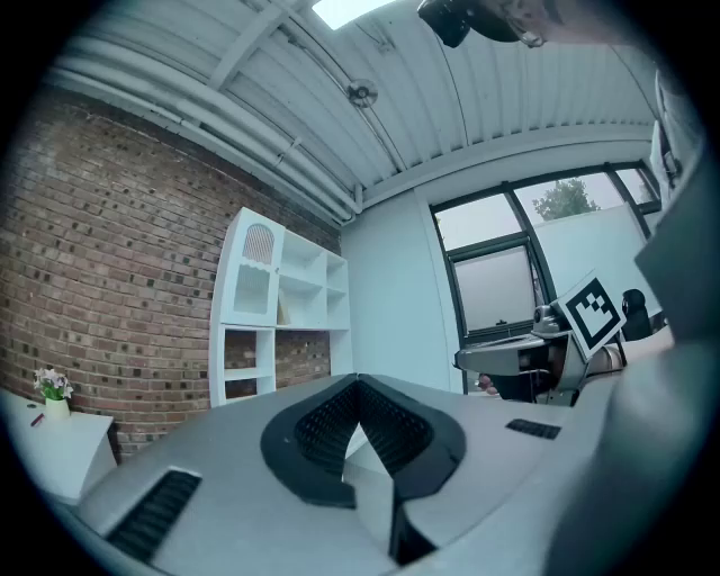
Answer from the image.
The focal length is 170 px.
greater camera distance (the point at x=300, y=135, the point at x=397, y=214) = The point at x=397, y=214.
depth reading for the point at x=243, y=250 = 2.6 feet.
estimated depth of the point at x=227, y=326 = 2.2 feet.
